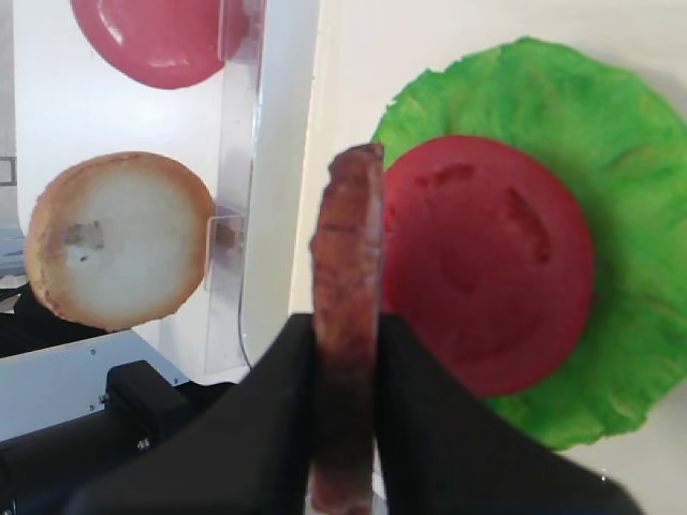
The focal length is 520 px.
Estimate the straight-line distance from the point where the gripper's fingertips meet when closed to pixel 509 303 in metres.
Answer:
0.055

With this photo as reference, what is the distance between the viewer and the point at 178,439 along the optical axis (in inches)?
2.78

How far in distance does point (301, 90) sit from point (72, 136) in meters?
0.321

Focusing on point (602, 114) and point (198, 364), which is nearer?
point (602, 114)

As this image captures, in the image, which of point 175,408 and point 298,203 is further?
point 175,408

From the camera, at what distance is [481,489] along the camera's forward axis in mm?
55

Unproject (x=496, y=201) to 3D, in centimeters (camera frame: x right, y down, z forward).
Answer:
(4.3, -1.2, 15.2)

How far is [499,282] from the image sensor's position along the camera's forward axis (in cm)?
15.2

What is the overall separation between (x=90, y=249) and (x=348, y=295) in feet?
0.654

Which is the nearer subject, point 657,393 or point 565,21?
point 657,393

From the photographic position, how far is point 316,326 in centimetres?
10.3

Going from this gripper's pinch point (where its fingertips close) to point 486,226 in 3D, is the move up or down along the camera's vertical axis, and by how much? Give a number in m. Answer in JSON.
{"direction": "up", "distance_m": 0.029}

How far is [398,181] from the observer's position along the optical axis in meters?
0.178

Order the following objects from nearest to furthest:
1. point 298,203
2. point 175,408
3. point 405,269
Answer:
1. point 405,269
2. point 298,203
3. point 175,408

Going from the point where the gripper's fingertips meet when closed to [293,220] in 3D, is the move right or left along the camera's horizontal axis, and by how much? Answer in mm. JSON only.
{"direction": "left", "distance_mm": 26}

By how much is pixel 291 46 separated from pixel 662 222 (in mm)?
171

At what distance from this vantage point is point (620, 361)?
137 mm

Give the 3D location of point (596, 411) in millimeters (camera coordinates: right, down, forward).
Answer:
(67, 46, 142)

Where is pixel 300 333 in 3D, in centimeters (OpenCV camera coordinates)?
(-0.9, 1.9, 10.6)

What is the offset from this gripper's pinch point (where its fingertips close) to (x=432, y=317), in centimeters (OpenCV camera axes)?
(2.8, 0.0, 4.7)

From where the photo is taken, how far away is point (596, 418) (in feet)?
0.467

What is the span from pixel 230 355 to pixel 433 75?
182 mm

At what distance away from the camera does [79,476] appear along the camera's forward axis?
35.8 centimetres

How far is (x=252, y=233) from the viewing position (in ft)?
0.838

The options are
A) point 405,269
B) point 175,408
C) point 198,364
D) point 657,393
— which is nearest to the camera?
point 657,393

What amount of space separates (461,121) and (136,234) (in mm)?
179
